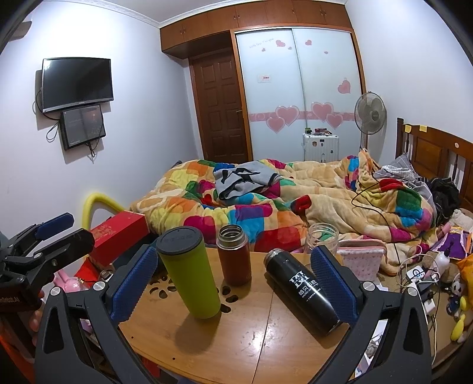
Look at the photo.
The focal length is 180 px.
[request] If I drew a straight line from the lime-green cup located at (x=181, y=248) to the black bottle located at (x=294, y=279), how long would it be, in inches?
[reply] 8.0 inches
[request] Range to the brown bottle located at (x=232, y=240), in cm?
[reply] 31.1 centimeters
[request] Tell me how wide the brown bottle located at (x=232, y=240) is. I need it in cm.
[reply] 5.8 centimeters
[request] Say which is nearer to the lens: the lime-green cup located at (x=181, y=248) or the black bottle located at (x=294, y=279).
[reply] the lime-green cup
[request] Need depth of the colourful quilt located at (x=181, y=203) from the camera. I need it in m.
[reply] 0.754 meters
